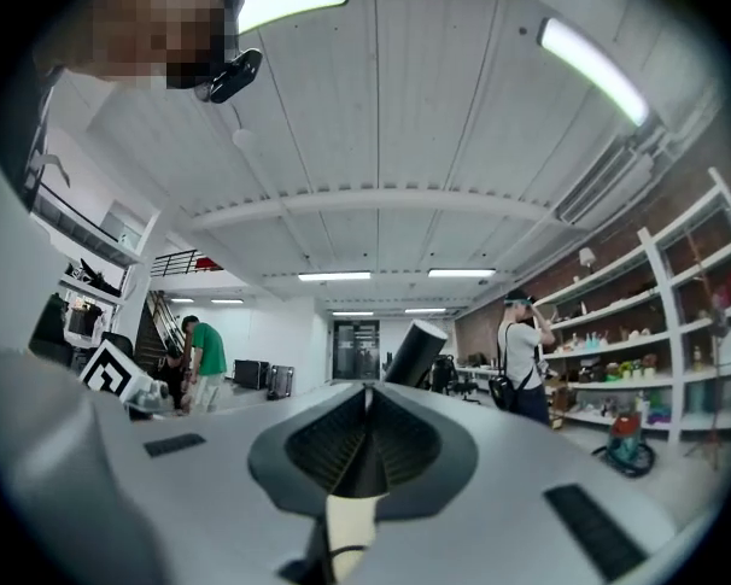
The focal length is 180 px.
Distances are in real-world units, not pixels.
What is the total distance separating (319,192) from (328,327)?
3.870m

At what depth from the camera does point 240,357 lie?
413.9 cm

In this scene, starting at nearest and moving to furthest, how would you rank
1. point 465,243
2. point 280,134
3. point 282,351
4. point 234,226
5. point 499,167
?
point 280,134, point 499,167, point 234,226, point 465,243, point 282,351

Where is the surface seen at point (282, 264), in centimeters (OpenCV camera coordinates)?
(-166.2, -55.9, 346.0)

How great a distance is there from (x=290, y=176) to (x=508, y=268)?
4.361 metres

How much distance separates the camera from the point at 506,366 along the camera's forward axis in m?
1.121

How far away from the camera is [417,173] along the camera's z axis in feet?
5.276

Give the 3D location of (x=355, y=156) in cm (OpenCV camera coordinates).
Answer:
(-10.1, -126.4, 145.6)

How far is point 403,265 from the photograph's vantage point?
348.4cm

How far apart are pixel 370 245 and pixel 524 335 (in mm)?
2367

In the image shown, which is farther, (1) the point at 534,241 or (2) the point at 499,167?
(1) the point at 534,241

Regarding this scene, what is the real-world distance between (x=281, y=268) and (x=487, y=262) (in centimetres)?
422.8

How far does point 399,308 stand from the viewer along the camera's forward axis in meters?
4.737

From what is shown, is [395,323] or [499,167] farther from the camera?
[395,323]

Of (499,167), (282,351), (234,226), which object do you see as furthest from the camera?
(282,351)

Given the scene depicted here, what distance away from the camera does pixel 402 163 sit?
1514 millimetres

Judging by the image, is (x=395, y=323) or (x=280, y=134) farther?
(x=395, y=323)

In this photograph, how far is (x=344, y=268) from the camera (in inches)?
142.45

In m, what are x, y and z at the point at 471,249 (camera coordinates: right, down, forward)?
(1.818, -0.757, 2.821)

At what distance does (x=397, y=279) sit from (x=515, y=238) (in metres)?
2.338

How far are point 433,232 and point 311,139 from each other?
6.409 ft

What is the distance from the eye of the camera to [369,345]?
487.9 cm

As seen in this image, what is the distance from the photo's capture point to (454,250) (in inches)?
113.73
